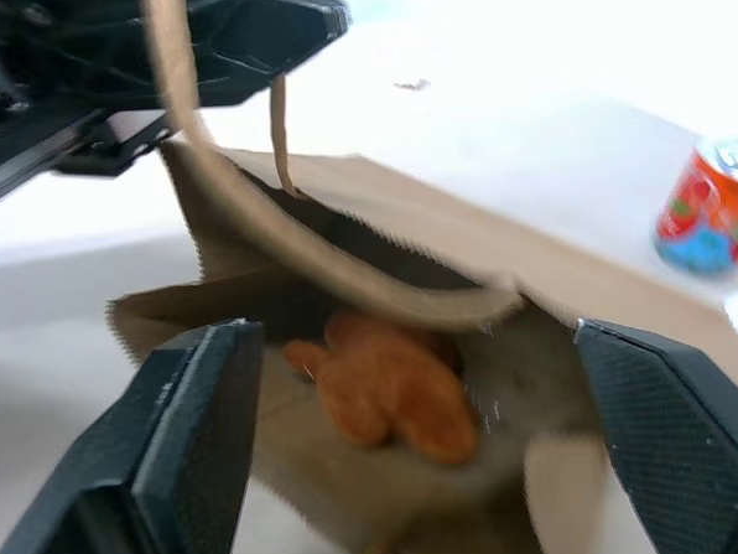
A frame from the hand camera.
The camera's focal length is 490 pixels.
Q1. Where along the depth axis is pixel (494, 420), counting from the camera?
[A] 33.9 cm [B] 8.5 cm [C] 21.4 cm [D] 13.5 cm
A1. [C] 21.4 cm

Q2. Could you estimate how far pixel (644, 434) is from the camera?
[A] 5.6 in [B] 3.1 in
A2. [B] 3.1 in

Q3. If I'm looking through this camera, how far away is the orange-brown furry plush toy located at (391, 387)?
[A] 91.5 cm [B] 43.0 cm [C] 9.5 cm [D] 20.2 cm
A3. [D] 20.2 cm

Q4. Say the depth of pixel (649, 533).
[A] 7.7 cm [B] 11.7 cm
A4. [A] 7.7 cm

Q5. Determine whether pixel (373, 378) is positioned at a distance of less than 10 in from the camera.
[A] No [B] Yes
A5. [B] Yes

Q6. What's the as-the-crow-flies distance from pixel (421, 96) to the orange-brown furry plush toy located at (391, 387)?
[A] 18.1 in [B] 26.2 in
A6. [A] 18.1 in

